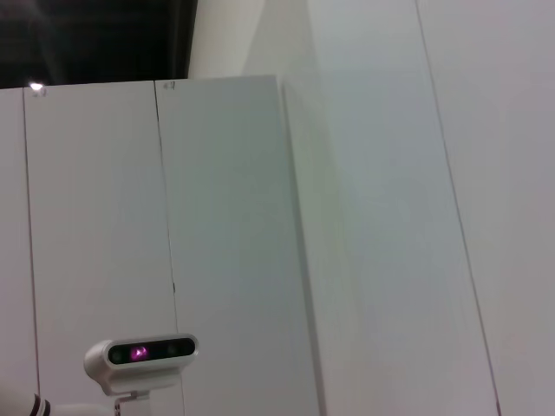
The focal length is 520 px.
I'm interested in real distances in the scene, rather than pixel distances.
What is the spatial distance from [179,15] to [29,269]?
7.608 ft

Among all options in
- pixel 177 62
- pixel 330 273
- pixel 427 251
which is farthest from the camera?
pixel 177 62

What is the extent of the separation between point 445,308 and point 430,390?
0.499ft

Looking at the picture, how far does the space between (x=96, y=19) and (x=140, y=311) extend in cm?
311.5

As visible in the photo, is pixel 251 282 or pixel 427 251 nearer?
pixel 427 251

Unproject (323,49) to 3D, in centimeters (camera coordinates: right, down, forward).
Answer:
(8.4, -33.4, 109.4)

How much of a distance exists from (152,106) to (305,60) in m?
0.492

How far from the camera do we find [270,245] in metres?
1.418

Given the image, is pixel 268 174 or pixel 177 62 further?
pixel 177 62

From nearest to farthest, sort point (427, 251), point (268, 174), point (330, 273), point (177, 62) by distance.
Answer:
point (427, 251) < point (330, 273) < point (268, 174) < point (177, 62)

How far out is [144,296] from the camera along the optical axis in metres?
1.370

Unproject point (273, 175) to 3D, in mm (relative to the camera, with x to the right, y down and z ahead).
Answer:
(-27, -98, 1457)

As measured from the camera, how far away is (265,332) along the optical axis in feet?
4.509

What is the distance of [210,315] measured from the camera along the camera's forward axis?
1.373 meters

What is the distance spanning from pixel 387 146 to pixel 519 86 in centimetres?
31.2

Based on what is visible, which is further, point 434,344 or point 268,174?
point 268,174

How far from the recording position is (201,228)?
1415mm

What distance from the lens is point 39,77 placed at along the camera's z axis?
4.391 metres

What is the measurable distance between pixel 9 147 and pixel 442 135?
1.183m

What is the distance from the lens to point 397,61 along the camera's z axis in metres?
0.801

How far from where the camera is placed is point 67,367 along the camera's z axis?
1.324m

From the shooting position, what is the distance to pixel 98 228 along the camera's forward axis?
4.578 ft

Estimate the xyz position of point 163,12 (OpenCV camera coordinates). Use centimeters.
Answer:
(-84.6, -140.0, 373.7)
